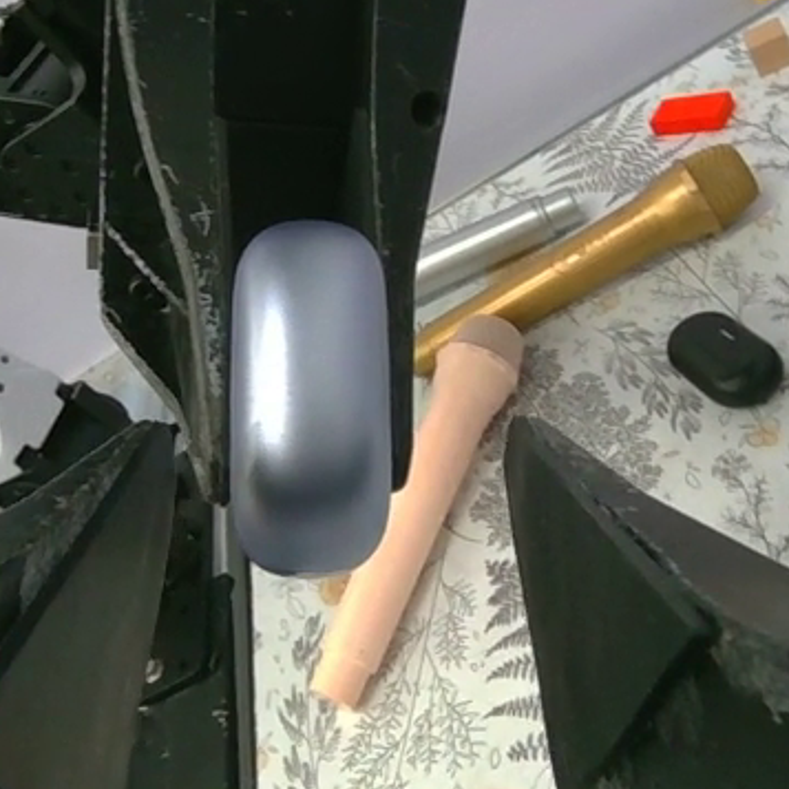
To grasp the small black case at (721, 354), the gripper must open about 38mm.
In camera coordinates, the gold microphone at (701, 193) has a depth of 536mm.
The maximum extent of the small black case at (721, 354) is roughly 60mm.
